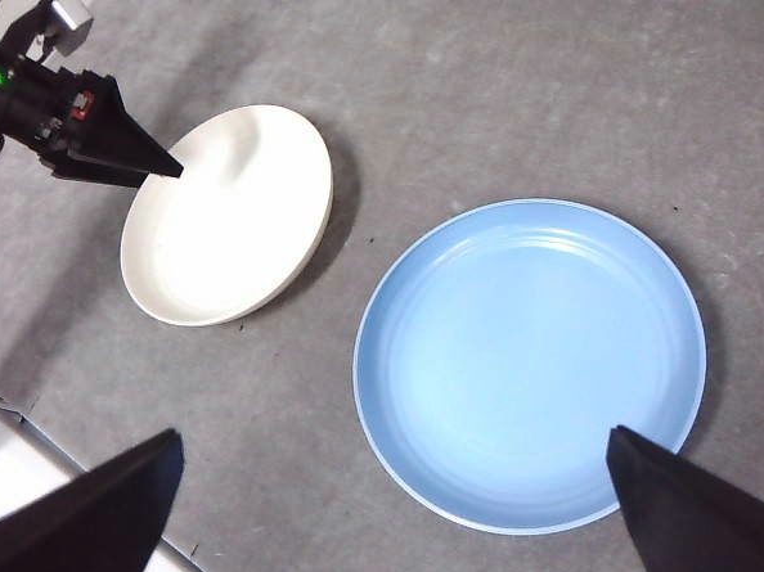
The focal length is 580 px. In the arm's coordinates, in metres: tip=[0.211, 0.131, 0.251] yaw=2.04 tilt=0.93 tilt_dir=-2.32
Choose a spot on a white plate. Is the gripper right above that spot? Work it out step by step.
White plate: at (218, 238)
Spot straight below the gripper: (573, 546)
Offset right in the image: about -0.254 m
Offset up in the image: about 0.243 m
Image right, in the arm's axes = (cos(yaw), sin(yaw)) = (cos(2.04), sin(2.04)) = (-0.452, 0.892)
Image up, in the arm's axes = (-sin(yaw), cos(yaw)) = (-0.892, -0.452)
Move = offset right * image right + offset up * image up = -0.254 * (-0.452, 0.892) + 0.243 * (-0.892, -0.452) = (-0.102, -0.336) m
Goal = tip + move = (0.211, 0.131) + (-0.102, -0.336) = (0.109, -0.205) m
Distance to move = sqrt((-0.102)^2 + (-0.336)^2) = 0.351 m
Lined up (within 0.02 m)? 0.351 >= 0.02, so no
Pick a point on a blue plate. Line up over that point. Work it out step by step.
Blue plate: at (534, 327)
Spot straight below the gripper: (573, 546)
Offset right in the image: about -0.004 m
Offset up in the image: about 0.122 m
Image right, in the arm's axes = (cos(yaw), sin(yaw)) = (cos(2.04), sin(2.04)) = (-0.452, 0.892)
Image up, in the arm's axes = (-sin(yaw), cos(yaw)) = (-0.892, -0.452)
Move = offset right * image right + offset up * image up = -0.004 * (-0.452, 0.892) + 0.122 * (-0.892, -0.452) = (-0.107, -0.059) m
Goal = tip + move = (0.211, 0.131) + (-0.107, -0.059) = (0.104, 0.072) m
Distance to move = sqrt((-0.107)^2 + (-0.059)^2) = 0.122 m
Lined up already (within 0.02 m)? 0.122 >= 0.02, so no
